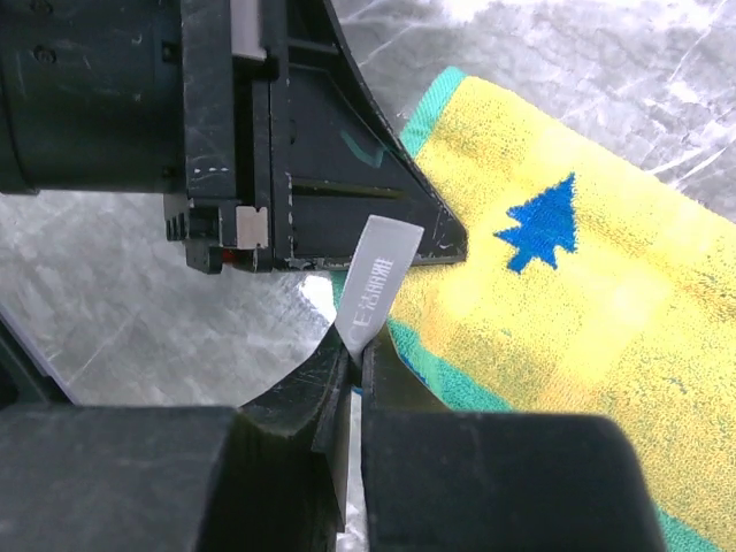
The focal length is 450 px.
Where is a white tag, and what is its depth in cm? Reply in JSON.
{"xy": [386, 247], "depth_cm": 10.6}
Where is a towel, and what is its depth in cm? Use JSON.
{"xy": [589, 301], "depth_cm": 16.3}
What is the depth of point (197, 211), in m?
0.098
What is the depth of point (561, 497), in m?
0.030
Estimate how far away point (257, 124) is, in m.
0.113
